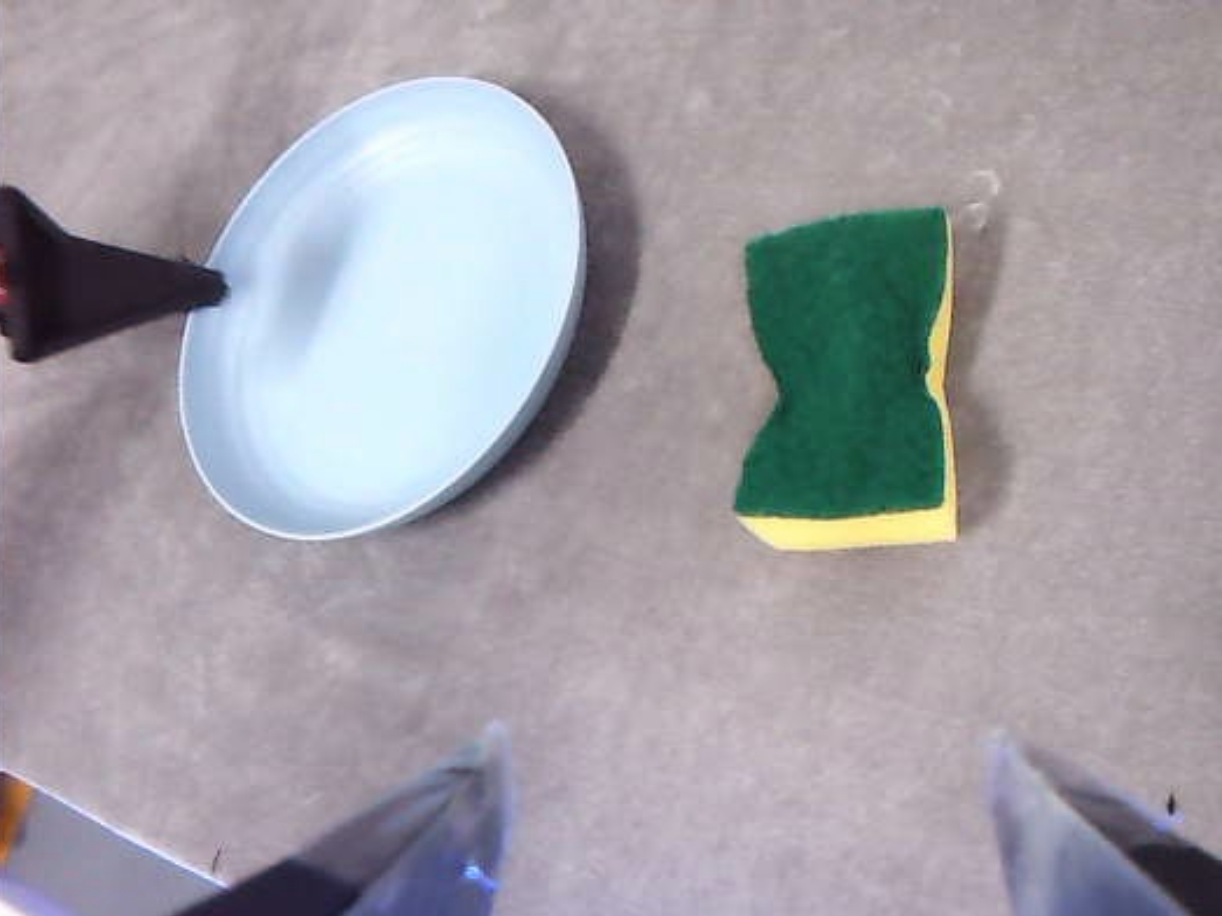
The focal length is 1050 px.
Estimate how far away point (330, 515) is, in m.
0.418
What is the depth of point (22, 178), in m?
0.599
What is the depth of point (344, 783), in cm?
39.9
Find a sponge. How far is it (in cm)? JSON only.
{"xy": [846, 468], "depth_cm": 31.3}
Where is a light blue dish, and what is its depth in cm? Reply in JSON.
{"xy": [400, 262], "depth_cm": 44.6}
